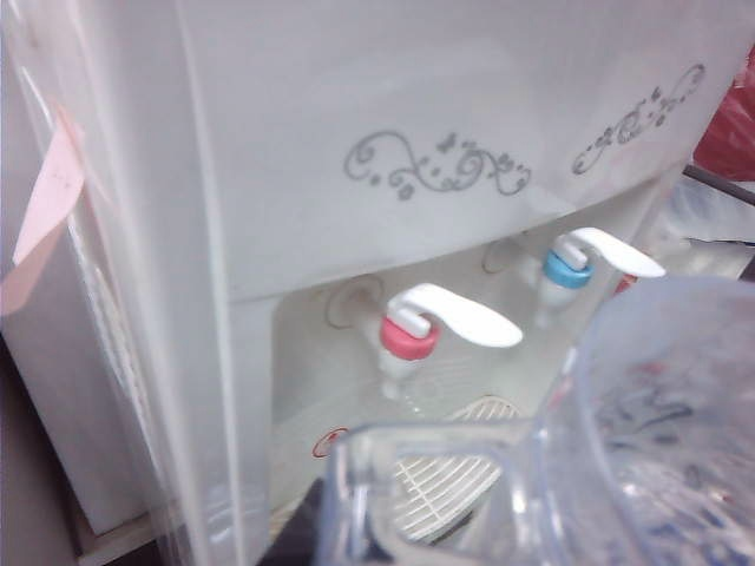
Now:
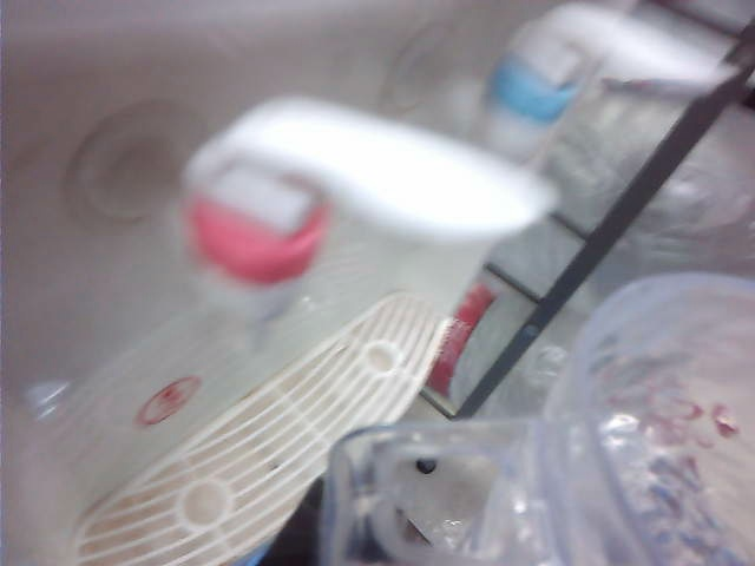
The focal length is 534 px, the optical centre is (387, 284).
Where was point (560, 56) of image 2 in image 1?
[577, 255]
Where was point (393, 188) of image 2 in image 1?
[463, 321]
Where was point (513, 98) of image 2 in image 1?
[553, 275]
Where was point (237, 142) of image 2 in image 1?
[406, 299]
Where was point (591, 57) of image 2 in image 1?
[593, 257]
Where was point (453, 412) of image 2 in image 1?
hidden
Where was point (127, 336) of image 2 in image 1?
[324, 391]
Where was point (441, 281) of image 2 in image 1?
[525, 391]
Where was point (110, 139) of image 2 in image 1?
[344, 289]
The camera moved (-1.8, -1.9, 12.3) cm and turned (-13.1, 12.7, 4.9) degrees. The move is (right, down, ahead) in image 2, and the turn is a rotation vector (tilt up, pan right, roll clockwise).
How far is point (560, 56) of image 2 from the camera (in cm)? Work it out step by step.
In image 1: (577, 255)
Lens distortion: small
With the camera's turn undone = (577, 255) rotated by (13.1, -12.7, -4.9) degrees = (448, 122)
Parallax in x = 448 - 560 = -112 px
Pixels from centre = 448 - 387 = 61 px
Depth = (focal length · move right - pixels from centre · move ahead) / parallax = (534 · (-1.8) - 61 · 12.3) / (-112) = (-961.2 - 750.3) / (-112) = -1711.5 / (-112) = 15.3 cm
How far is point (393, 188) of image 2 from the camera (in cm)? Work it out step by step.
In image 1: (463, 321)
Lens distortion: small
With the camera's turn undone = (463, 321) rotated by (13.1, -12.7, -4.9) degrees = (341, 196)
Parallax in x = 341 - 393 = -52 px
Pixels from centre = 341 - 387 = -46 px
Depth = (focal length · move right - pixels from centre · move ahead) / parallax = (534 · (-1.8) - (-46) · 12.3) / (-52) = (-961.2 - (-565.8)) / (-52) = -395.4 / (-52) = 7.6 cm
